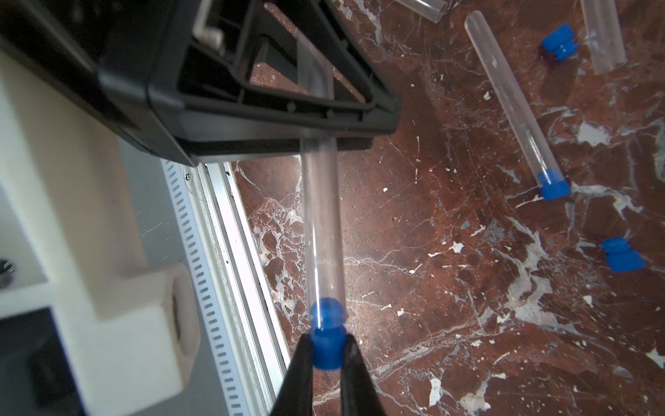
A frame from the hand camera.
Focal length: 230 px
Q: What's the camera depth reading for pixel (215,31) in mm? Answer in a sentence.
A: The camera is 62 mm from pixel (215,31).
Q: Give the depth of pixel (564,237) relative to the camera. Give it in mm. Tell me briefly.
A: Roughly 186 mm.
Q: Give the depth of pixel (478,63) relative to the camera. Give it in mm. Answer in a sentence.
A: Its depth is about 207 mm.
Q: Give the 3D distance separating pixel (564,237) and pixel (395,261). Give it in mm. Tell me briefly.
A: Best guess: 133 mm.
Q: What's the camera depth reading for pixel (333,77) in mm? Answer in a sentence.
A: Pixel (333,77) sits about 98 mm away.
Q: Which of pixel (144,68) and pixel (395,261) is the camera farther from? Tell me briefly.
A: Farther: pixel (395,261)
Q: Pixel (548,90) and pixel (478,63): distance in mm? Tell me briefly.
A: Roughly 57 mm.
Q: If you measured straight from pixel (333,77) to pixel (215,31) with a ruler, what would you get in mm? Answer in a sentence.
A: It's about 50 mm.
